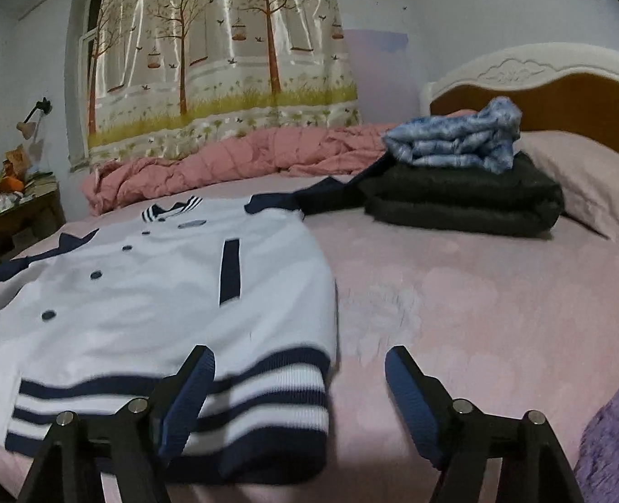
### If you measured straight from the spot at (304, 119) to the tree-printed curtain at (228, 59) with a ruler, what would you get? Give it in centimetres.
51.6

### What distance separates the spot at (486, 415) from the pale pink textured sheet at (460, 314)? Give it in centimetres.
12.2

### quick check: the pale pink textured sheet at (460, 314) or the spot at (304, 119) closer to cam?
pale pink textured sheet at (460, 314)

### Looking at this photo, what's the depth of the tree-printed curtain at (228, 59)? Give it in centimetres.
112.0

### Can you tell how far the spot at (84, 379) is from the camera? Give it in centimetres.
12.3

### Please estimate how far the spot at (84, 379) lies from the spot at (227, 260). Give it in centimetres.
19.7

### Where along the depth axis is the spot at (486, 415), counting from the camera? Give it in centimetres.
6.2

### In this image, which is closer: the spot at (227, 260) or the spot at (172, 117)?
spot at (227, 260)

